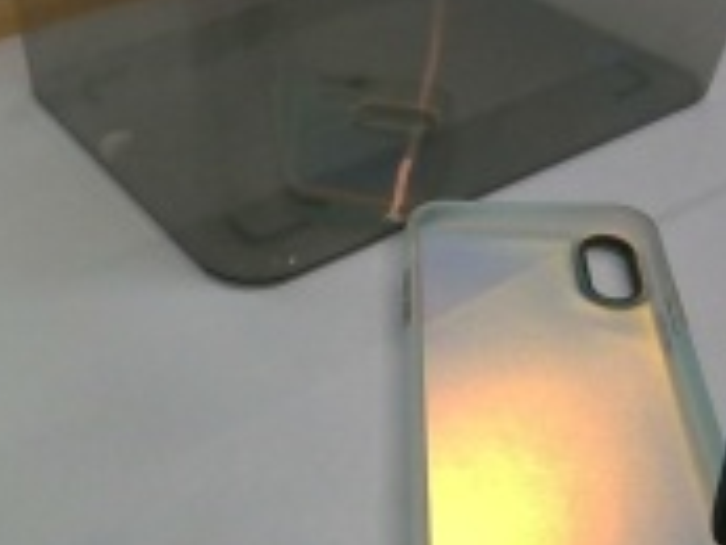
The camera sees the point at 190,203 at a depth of 268 millimeters.
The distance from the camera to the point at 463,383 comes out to 256 millimeters.
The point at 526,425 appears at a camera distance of 245 millimeters.
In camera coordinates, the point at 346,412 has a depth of 243 millimeters.
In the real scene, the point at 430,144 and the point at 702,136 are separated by 125 millimeters, point to point.
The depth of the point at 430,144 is 290 millimeters.
